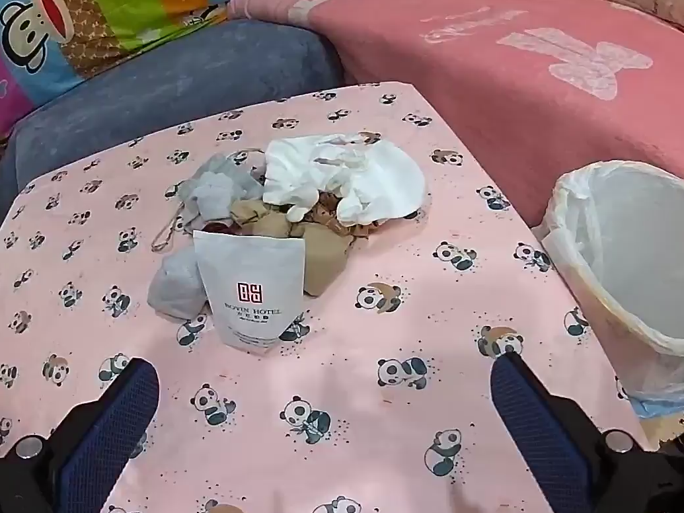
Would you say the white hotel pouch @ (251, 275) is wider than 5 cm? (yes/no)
Yes
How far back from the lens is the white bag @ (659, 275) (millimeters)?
391 mm
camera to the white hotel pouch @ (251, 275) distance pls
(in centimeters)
24.4 cm
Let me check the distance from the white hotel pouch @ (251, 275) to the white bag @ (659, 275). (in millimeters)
497 mm
